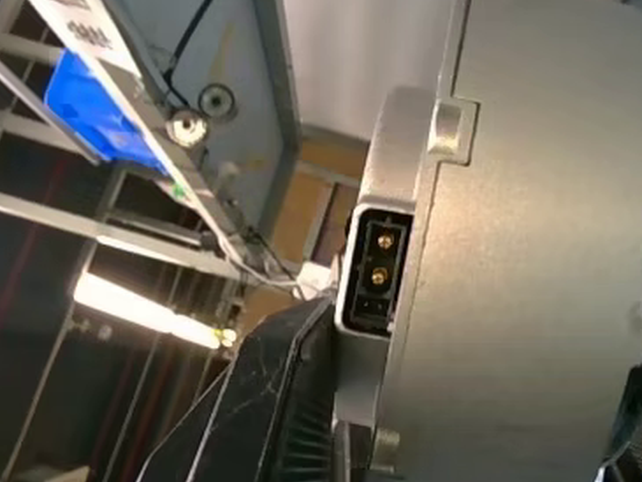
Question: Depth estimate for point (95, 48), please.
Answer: 55.0 centimeters

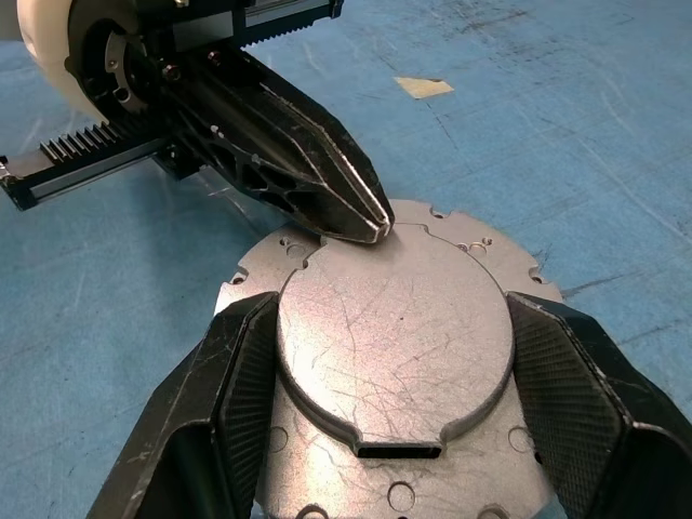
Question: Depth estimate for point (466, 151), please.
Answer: 20.7 centimeters

